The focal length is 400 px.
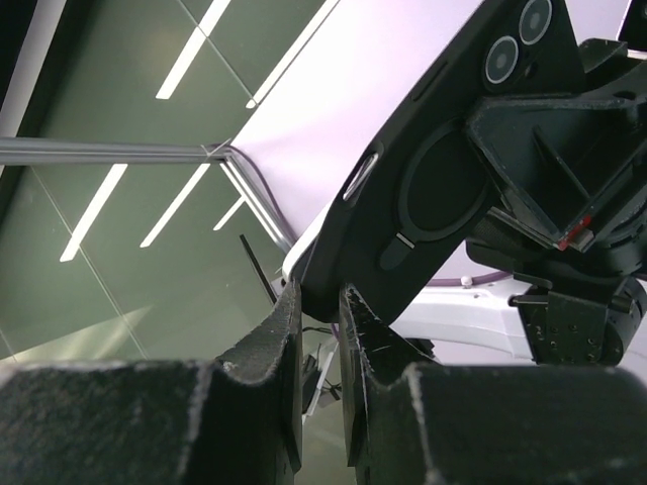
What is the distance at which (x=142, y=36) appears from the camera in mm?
1306

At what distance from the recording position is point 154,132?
137.3 centimetres

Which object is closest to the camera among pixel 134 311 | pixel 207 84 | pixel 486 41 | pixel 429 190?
pixel 486 41

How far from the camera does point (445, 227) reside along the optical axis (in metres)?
0.177

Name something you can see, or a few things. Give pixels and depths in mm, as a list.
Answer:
- phone (501, 59): 144 mm

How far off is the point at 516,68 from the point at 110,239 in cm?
175.8

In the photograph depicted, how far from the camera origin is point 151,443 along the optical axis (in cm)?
3.1

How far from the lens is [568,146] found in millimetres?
175

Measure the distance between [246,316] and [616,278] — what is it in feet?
3.805

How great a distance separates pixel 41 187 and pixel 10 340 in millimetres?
1178

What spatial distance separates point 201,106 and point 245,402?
133.8 centimetres

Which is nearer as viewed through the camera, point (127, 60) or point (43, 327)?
point (127, 60)

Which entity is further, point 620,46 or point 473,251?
point 473,251

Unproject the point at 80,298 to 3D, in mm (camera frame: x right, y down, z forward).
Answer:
(-1168, 253, 1847)

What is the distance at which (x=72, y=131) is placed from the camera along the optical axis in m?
1.619

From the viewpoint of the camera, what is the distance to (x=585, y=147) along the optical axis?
0.181 metres

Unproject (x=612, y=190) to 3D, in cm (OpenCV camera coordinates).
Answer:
(13.3, -2.6, 18.4)

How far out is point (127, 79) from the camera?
1.384 m
